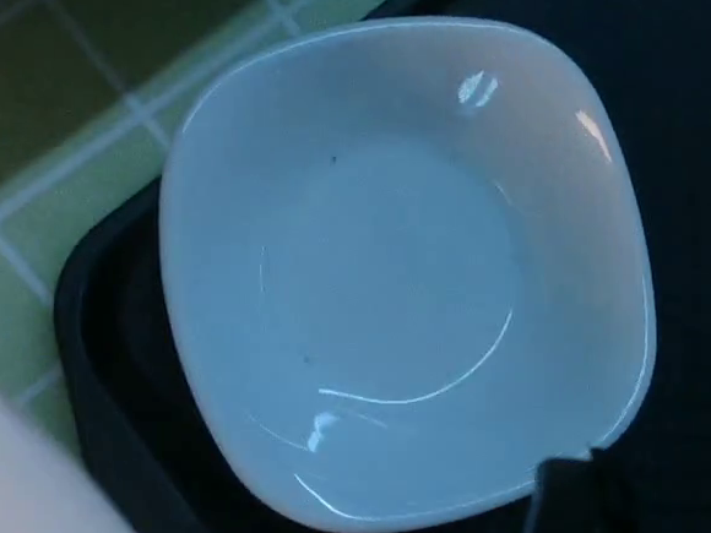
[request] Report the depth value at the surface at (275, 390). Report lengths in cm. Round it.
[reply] 28 centimeters
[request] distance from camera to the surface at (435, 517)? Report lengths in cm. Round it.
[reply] 28 centimeters
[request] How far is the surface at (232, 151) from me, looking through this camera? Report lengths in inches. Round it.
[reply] 11 inches
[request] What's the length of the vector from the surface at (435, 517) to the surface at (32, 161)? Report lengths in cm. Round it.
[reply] 14 centimeters
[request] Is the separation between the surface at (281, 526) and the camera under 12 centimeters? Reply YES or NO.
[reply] NO
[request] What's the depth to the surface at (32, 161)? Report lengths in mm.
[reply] 302 millimeters
